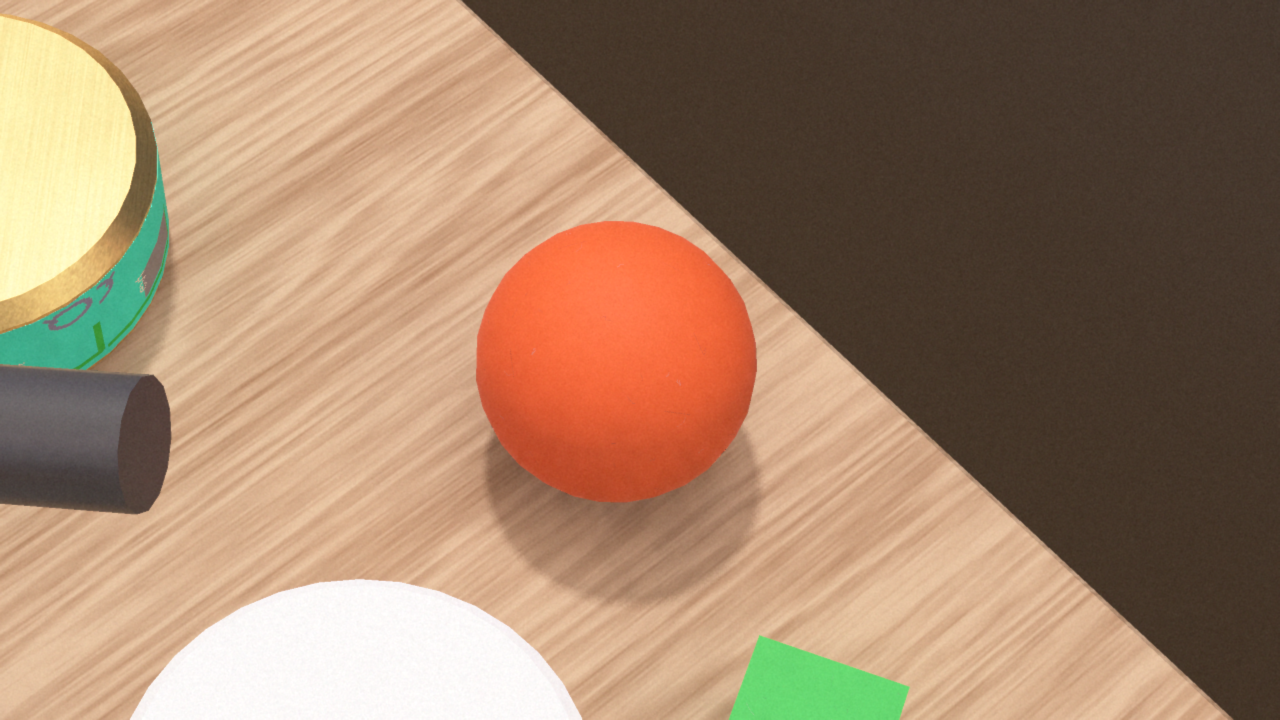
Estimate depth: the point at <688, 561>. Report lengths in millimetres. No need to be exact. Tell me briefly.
Roughly 518 millimetres.
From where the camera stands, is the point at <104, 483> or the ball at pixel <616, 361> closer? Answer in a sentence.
The point at <104, 483> is nearer the lens.
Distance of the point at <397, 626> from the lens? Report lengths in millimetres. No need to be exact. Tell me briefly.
Estimated at 336 millimetres.
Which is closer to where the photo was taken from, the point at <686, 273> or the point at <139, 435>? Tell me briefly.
The point at <139, 435>.
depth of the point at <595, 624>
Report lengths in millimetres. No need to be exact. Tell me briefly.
Maybe 509 millimetres.
